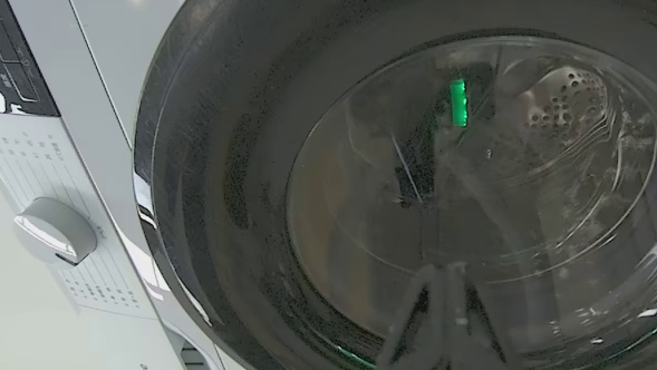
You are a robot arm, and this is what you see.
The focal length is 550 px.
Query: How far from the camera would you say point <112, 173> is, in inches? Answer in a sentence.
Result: From the viewpoint of this photo, point <112, 173> is 18 in away.
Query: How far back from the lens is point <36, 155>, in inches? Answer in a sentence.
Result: The depth of point <36, 155> is 18 in.
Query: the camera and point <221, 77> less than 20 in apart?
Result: Yes.
